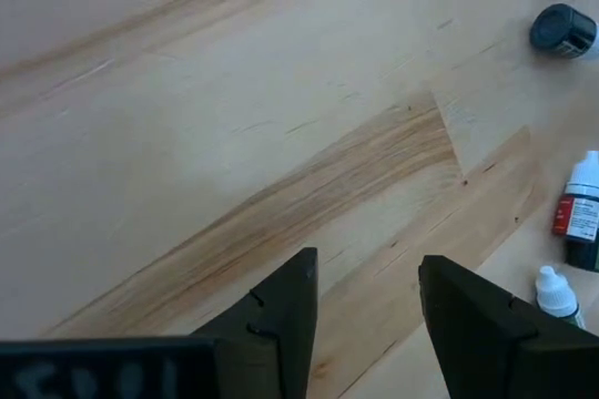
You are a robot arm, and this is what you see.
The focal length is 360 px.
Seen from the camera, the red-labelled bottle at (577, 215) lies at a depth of 0.180m.
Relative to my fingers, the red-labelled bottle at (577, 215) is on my right.
